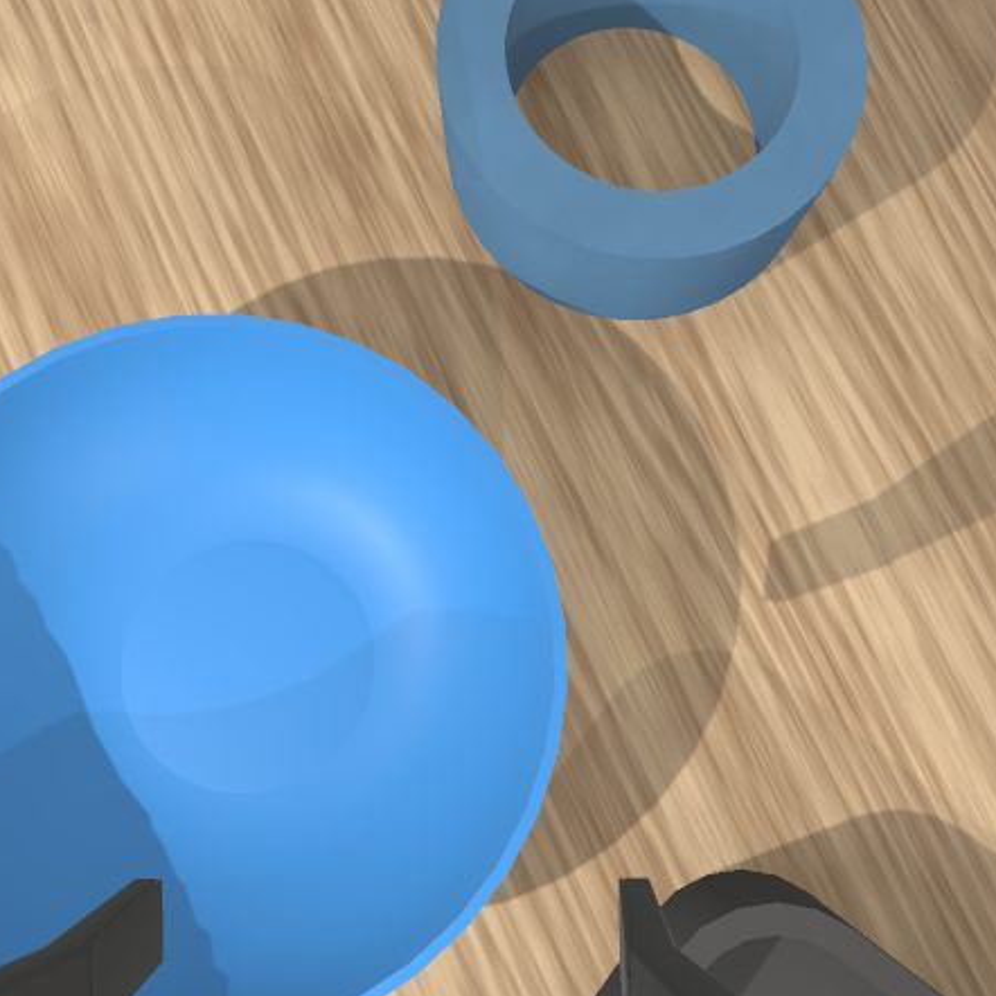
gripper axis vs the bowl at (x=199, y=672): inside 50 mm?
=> Nope
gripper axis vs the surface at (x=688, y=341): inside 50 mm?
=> Nope
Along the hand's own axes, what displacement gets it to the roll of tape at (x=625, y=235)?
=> It needs 41 mm right, 129 mm up and 97 mm forward.
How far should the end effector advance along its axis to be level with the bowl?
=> Looks like 116 mm.
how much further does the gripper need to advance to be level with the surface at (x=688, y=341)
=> The surface at (x=688, y=341) is 144 mm ahead.
